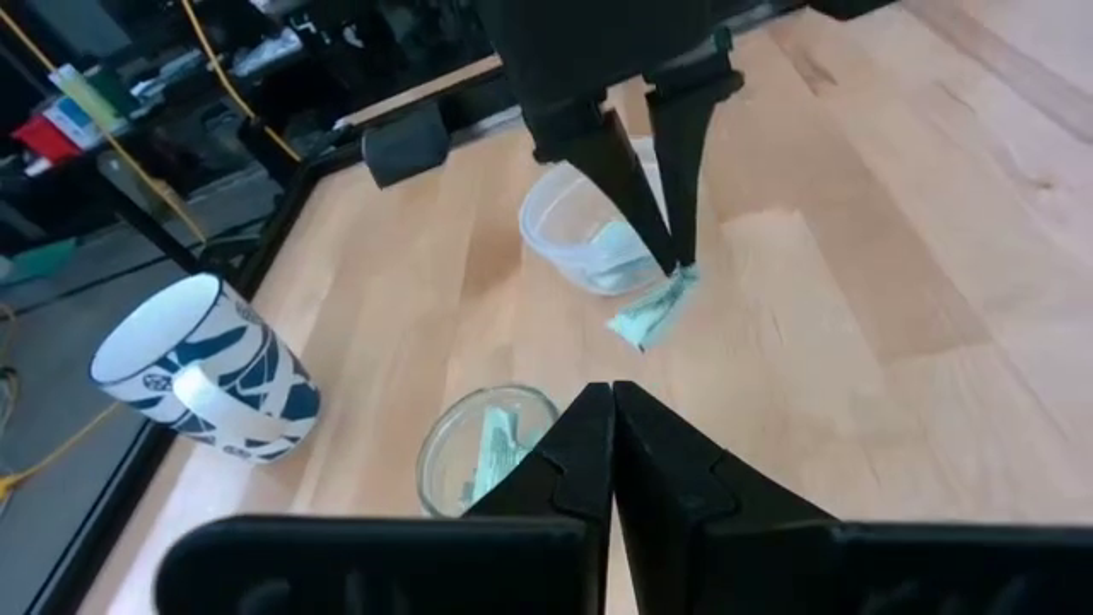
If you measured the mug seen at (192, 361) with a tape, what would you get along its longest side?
12.3 cm
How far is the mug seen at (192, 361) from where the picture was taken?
29.0 cm
